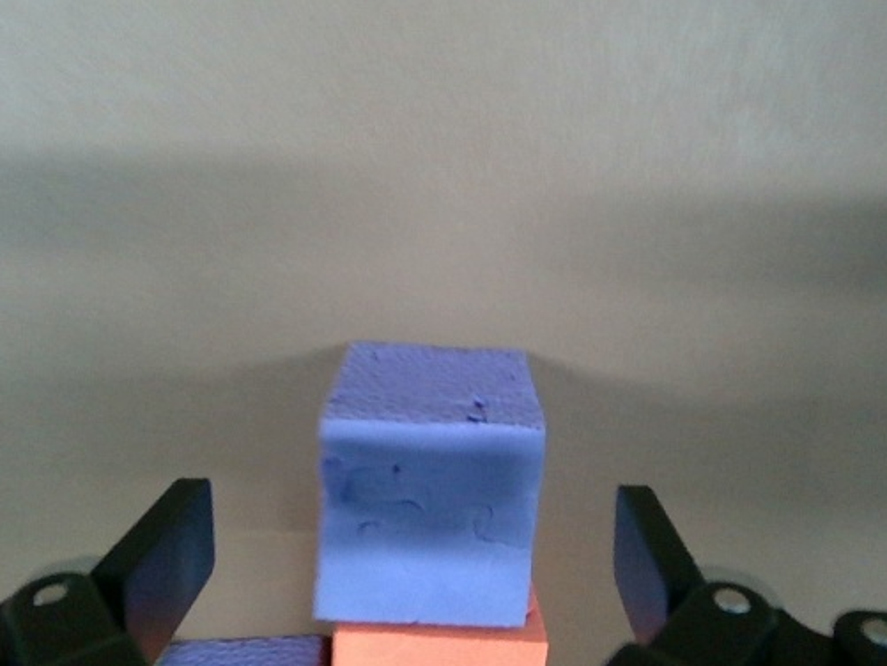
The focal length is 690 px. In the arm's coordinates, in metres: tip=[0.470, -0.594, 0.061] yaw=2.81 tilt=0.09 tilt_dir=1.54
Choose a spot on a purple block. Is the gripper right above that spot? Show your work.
Purple block: pixel (429, 487)
Going straight down, the gripper lands at: (416, 509)
Gap right in the picture ≈ 0.003 m
Gap up in the picture ≈ 0.005 m
Picture right, in the arm's axes = (cos(yaw), sin(yaw)) = (cos(2.81), sin(2.81)) = (-0.946, 0.326)
Picture up, in the arm's axes = (-sin(yaw), cos(yaw)) = (-0.326, -0.946)
Move = gap right × picture right + gap up × picture up = 0.003 × (-0.946, 0.326) + 0.005 × (-0.326, -0.946) = (-0.004, -0.004) m
Goal = tip + move = (0.470, -0.594) + (-0.004, -0.004) = (0.466, -0.598) m
Distance to move = √((-0.004)² + (-0.004)²) = 0.006 m
Lined up (within 0.02 m)? 0.006 < 0.02, so yes
